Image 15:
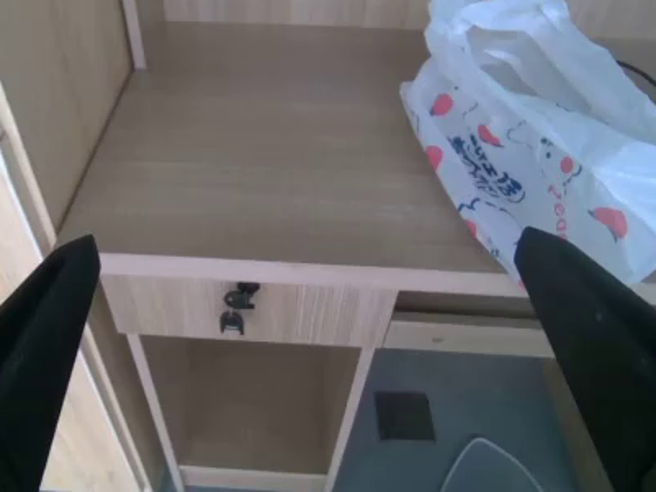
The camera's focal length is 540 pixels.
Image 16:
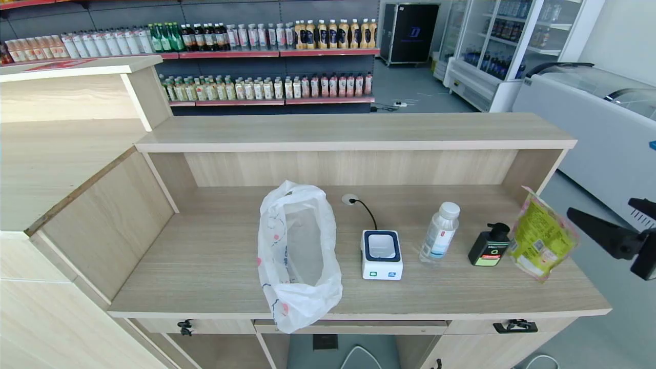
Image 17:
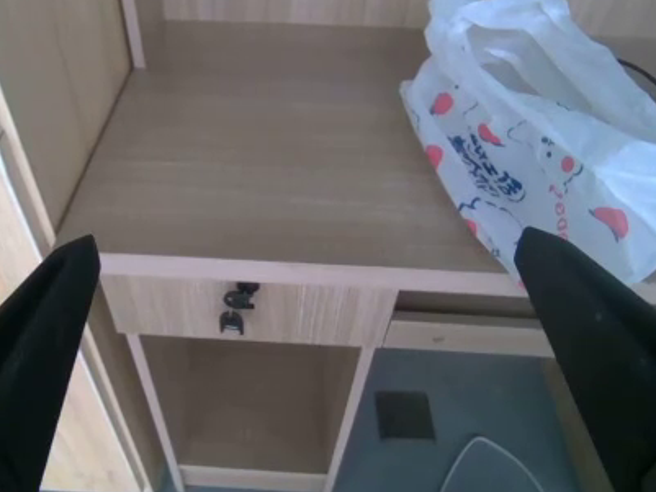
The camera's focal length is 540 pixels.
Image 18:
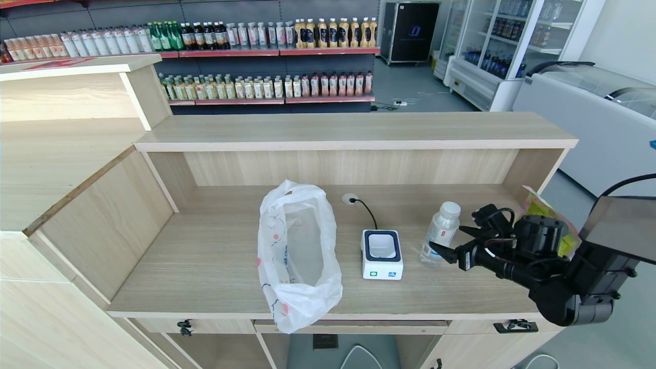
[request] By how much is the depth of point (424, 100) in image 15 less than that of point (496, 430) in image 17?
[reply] 593 millimeters
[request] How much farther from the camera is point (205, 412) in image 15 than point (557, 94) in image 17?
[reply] 397 millimeters
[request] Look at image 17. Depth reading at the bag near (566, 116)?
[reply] About 428 millimeters
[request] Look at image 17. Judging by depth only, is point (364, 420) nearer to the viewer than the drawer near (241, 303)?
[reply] No
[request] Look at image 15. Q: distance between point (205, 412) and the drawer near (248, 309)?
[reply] About 532 millimeters
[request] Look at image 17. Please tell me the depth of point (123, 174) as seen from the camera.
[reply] About 548 millimeters
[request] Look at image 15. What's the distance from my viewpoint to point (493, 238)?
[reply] About 497 millimeters
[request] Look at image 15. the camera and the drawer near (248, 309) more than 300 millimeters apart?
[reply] Yes
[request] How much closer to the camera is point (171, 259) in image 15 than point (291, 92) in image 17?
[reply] 207 millimeters
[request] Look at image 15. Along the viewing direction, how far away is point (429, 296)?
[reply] About 579 millimeters
